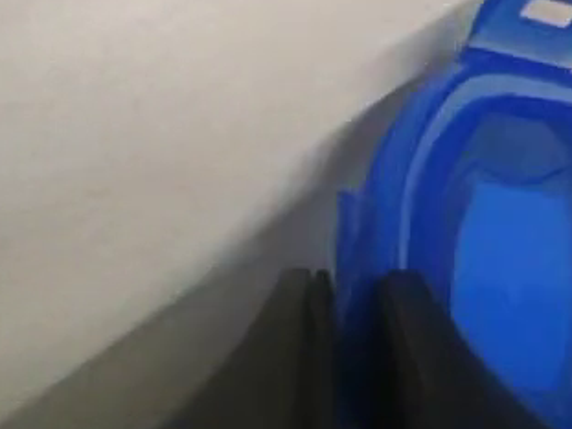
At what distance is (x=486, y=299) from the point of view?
157 millimetres

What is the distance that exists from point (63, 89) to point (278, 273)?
0.150ft

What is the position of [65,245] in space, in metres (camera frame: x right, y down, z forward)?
(-0.033, 0.004, 0.141)

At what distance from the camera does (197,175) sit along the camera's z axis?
0.149 m

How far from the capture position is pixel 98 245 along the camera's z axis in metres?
0.143

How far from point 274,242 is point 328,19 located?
0.040m

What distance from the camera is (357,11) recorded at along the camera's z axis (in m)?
0.159

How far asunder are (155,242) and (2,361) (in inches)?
1.08

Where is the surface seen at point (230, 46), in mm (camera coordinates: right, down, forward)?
(-9, -28, 150)

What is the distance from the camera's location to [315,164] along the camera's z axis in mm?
157

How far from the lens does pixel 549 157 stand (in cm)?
16.1

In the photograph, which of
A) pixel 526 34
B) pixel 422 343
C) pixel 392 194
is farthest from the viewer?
pixel 526 34

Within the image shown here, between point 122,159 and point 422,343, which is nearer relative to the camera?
point 422,343

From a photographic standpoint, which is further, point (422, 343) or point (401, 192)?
point (401, 192)

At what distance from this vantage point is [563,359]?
163 mm

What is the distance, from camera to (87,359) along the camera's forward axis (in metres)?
0.143

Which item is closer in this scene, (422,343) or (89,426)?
(422,343)

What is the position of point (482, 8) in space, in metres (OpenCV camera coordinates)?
(0.036, -0.037, 0.160)

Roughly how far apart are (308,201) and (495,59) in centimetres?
4.1

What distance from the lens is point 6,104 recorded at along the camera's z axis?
0.450 ft

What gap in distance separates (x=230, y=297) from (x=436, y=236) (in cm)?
3.5

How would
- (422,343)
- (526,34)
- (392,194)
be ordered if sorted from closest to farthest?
(422,343)
(392,194)
(526,34)
